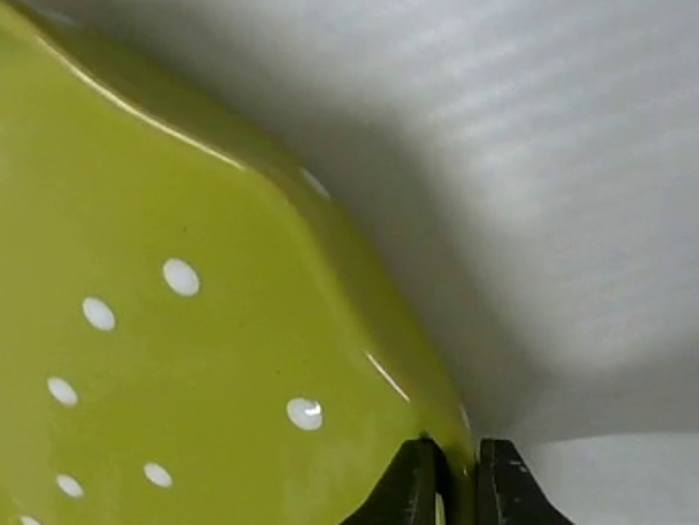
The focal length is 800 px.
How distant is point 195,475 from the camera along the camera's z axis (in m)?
0.179

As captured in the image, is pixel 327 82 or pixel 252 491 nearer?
pixel 327 82

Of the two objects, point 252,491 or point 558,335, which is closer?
point 558,335

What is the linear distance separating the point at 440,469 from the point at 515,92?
63 mm

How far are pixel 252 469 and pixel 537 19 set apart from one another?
0.109 m

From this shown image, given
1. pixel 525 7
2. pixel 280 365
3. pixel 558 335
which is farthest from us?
pixel 280 365

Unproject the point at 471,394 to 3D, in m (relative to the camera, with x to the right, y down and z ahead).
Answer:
(0.023, 0.024, 0.145)

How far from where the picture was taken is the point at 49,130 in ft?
0.486

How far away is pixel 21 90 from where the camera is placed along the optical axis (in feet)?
0.482

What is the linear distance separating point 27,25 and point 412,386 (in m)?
0.083

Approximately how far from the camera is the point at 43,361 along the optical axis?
7.17 inches

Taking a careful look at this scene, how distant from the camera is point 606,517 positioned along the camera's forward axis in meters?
0.145

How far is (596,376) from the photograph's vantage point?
5.16 inches

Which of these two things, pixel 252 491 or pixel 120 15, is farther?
pixel 252 491

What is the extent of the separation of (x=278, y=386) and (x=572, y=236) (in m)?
0.065

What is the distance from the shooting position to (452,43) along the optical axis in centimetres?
11.7

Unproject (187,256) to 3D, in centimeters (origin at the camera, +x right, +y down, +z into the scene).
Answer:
(-2.8, -0.1, 14.8)

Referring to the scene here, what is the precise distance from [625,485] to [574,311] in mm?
38

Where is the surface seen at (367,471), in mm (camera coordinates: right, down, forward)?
(4, 41, 155)

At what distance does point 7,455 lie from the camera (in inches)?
8.15

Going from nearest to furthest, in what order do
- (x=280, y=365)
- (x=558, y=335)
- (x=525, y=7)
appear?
(x=525, y=7) < (x=558, y=335) < (x=280, y=365)

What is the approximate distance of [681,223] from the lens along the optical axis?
0.370ft

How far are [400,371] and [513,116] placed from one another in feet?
0.147
